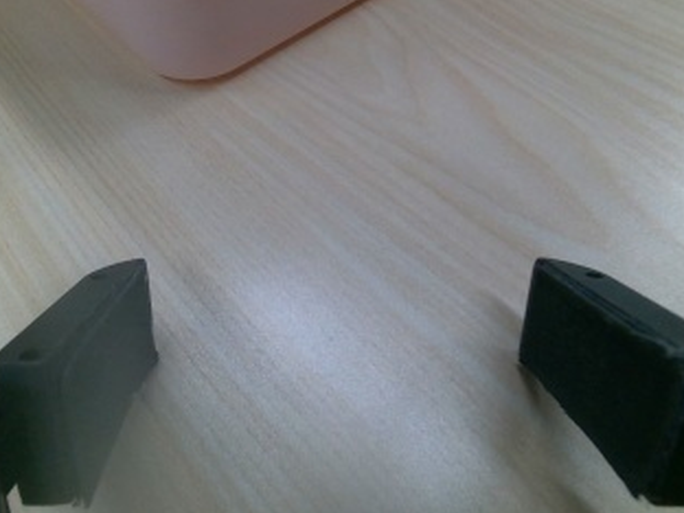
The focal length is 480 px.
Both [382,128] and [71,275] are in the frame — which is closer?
[71,275]

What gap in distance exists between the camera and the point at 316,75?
0.483 ft

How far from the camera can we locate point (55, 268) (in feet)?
0.361

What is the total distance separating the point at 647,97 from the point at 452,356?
0.344ft

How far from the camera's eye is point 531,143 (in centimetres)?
13.9

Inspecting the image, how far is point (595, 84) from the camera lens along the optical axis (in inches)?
5.99

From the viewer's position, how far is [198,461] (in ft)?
0.306

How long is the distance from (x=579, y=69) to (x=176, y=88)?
4.92 inches

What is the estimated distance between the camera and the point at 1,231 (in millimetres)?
113

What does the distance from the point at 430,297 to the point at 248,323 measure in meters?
0.043

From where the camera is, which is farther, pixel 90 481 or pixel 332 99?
pixel 332 99

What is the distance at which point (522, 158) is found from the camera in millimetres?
137

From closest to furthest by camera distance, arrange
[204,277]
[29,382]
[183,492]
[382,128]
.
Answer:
[29,382] → [183,492] → [204,277] → [382,128]

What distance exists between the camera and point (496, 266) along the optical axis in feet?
0.394

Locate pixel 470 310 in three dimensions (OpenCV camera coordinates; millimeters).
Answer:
(29, 13, 114)

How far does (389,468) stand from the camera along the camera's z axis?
9.7 centimetres

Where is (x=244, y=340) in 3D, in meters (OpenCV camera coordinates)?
(-0.022, 0.019, 0.106)

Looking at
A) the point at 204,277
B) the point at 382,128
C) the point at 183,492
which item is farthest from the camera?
the point at 382,128

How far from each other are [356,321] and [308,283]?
1.5 centimetres

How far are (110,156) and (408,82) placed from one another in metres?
0.091

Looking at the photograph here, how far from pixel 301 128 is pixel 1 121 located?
88 millimetres

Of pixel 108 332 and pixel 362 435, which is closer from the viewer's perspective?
pixel 108 332

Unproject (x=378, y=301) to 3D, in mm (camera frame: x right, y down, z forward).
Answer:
(8, 11, 113)
